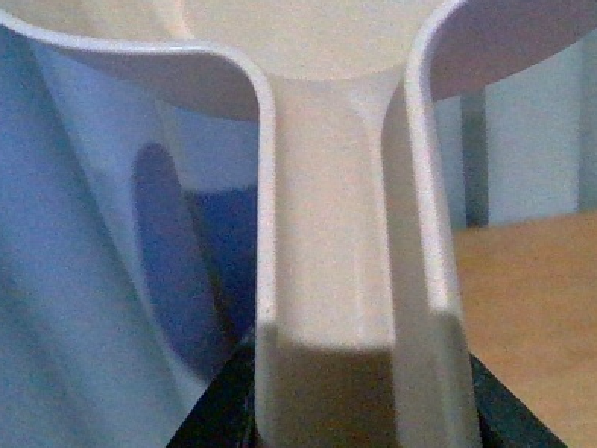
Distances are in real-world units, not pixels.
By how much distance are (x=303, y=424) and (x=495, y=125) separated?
1.673 ft

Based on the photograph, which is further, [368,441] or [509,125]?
[509,125]

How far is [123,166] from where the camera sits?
52.7 cm

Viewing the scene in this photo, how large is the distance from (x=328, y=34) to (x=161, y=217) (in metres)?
0.408

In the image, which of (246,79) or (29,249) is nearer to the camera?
(246,79)

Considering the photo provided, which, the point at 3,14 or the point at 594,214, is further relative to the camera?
the point at 594,214

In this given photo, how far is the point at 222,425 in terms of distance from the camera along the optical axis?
0.074 meters

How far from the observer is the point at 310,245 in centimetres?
9.9

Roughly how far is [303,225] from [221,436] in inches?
1.50

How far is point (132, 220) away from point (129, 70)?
45.2cm

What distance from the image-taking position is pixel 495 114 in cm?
54.1

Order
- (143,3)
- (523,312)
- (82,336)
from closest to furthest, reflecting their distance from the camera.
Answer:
(143,3), (523,312), (82,336)

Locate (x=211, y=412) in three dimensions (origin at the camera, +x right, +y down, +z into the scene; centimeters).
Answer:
(-1.1, 2.4, 7.7)

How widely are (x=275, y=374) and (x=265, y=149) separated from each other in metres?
0.035

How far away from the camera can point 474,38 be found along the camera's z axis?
102 mm

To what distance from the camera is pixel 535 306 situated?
49.6 cm

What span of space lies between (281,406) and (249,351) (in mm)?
13

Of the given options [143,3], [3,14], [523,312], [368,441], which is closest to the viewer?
[368,441]

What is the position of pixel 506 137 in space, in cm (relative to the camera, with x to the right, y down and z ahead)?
(19.0, -7.9, 55.2)

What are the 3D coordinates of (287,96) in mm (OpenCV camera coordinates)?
(-2, -23, 107)

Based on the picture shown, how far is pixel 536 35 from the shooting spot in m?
0.109

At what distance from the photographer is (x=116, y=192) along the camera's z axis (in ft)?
1.764

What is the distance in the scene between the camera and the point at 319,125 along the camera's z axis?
11.1cm
